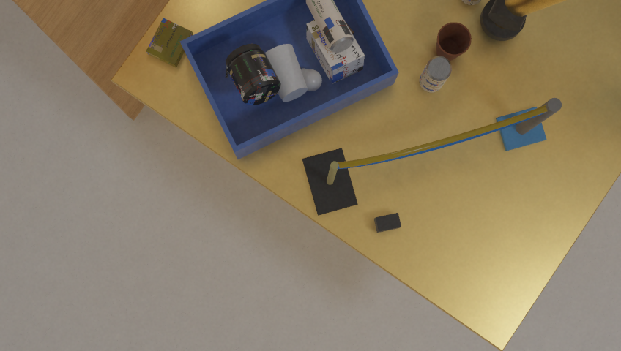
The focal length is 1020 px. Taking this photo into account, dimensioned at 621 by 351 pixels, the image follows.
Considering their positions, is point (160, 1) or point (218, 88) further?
point (160, 1)

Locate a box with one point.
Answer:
(168,42)

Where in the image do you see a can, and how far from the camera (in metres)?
[435,74], 2.104 metres

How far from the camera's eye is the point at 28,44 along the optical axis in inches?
120.36

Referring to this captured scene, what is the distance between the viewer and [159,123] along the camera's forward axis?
3.04m

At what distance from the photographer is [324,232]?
3.00 m

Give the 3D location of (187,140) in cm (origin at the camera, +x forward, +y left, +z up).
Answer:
(303.0, 36.5, 10.6)

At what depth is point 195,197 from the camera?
9.880ft

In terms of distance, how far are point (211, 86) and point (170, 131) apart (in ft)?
2.73

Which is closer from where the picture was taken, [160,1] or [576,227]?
[576,227]

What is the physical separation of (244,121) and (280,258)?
0.86m

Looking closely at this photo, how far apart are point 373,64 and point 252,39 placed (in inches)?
10.76

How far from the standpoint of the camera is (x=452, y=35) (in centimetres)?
221.9

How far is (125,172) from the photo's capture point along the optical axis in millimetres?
3018

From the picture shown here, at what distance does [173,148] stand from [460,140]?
1.19 m

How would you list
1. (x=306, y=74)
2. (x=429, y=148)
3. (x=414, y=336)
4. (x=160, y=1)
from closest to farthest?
(x=429, y=148) → (x=306, y=74) → (x=160, y=1) → (x=414, y=336)

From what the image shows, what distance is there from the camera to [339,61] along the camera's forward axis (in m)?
2.13

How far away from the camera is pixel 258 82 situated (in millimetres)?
2049

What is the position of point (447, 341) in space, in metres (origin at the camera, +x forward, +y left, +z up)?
(2.973, -0.401, -0.484)
